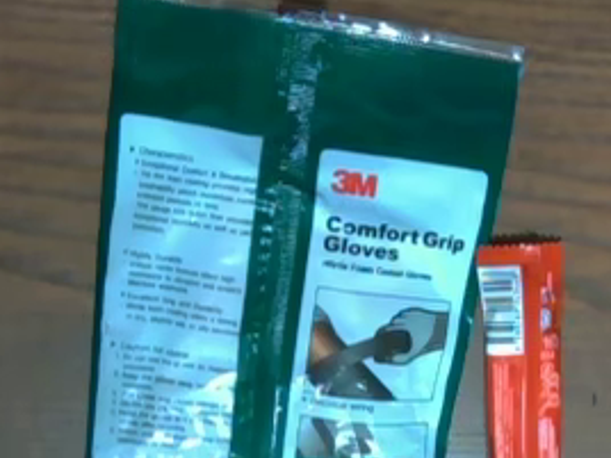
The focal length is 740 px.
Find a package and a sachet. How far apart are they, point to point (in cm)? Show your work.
Package: at (279, 352), depth ≈ 26.5 cm
Sachet: at (523, 420), depth ≈ 28.4 cm
Gap in the image plane ≈ 9.4 cm
Depth gap = 28.4 − 26.5 = 1.9 cm
Straight-line distance = √(gap in the image plane² + depth gap²) = √(9.4² + 1.9²) = 9.6 cm
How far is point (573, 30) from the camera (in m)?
0.261
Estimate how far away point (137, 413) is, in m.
0.271
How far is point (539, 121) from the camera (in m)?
0.268
